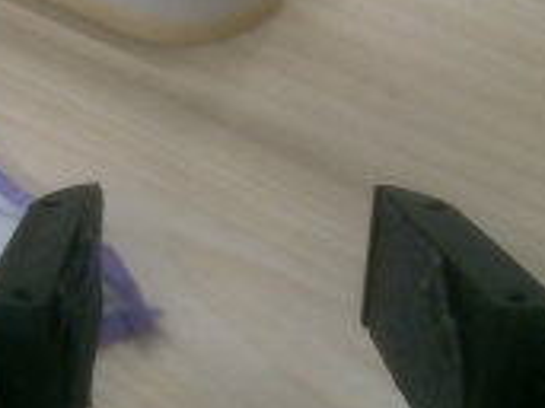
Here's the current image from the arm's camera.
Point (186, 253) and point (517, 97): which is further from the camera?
point (517, 97)
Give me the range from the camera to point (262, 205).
7 inches
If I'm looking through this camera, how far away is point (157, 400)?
6 inches
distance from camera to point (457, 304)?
3 inches
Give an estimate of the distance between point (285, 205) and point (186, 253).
1 inch
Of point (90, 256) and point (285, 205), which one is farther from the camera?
point (285, 205)
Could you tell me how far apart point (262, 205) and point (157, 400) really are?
2 inches
